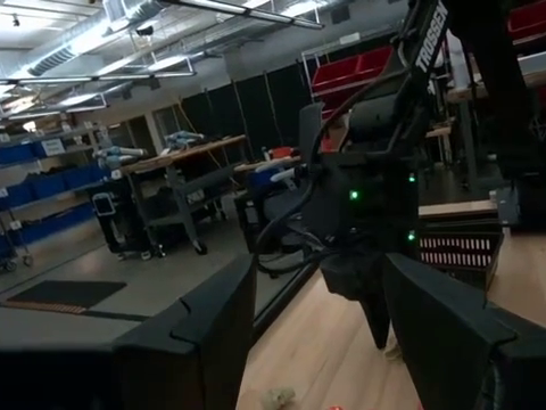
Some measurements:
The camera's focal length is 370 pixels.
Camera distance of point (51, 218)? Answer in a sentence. I'd say 5.04 m.
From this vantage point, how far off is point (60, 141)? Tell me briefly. Close to 5.40 m.
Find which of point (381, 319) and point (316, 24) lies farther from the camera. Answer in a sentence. Point (316, 24) is further.
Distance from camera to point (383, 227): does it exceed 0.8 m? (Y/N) N
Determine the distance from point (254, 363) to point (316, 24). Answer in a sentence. That's roughly 5.24 m.
